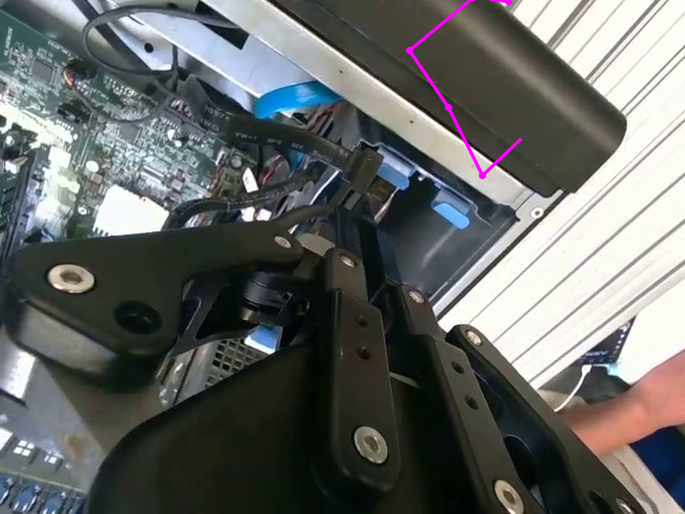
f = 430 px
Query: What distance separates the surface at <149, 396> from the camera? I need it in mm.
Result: 72 millimetres.
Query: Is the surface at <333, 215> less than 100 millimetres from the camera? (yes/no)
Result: No.
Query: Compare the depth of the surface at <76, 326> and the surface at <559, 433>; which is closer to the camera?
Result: The surface at <76, 326>.
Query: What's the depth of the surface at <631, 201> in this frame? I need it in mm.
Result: 342 millimetres.
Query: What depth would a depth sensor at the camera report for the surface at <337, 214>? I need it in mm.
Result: 158 millimetres.
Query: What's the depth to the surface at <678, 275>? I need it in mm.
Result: 385 millimetres.
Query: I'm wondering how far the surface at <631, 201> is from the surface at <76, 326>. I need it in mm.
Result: 396 millimetres.
